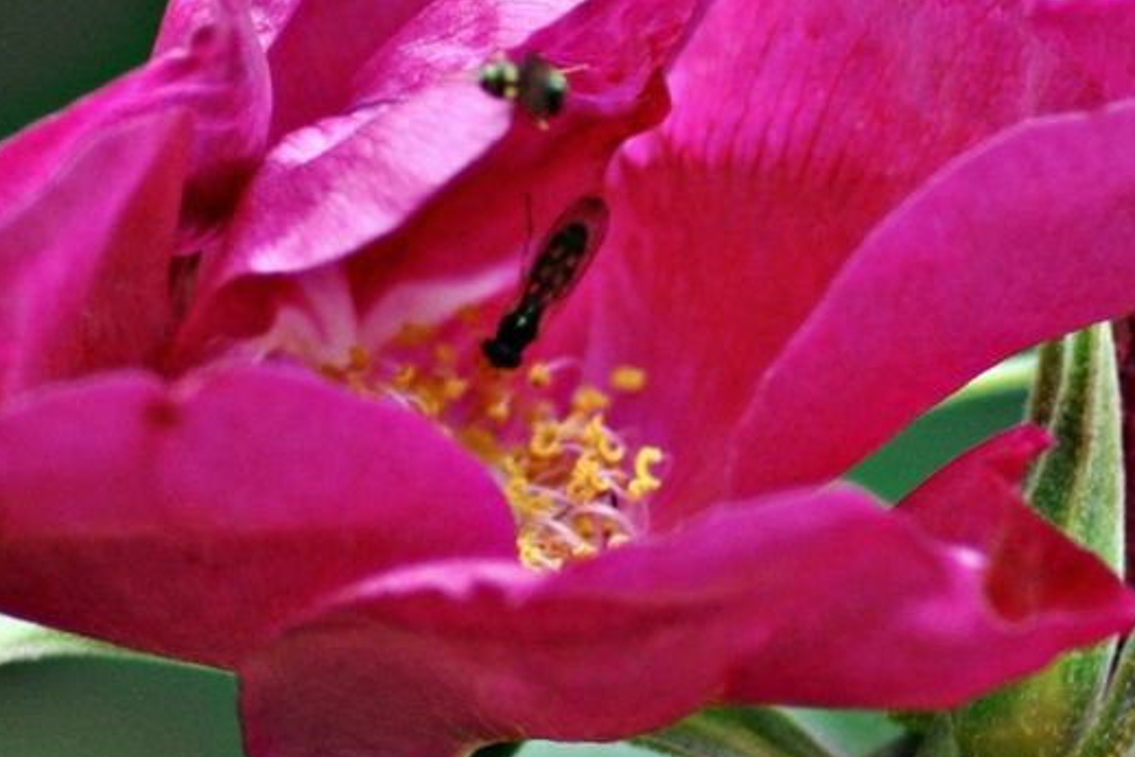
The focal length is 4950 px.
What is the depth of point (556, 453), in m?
0.280
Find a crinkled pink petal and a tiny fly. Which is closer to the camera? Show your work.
Crinkled pink petal: pixel (681, 631), depth ≈ 21.7 cm
Tiny fly: pixel (550, 281), depth ≈ 27.0 cm
Depths: 21.7 < 27.0
Closer: crinkled pink petal
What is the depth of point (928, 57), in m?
0.251
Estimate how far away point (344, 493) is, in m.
0.218
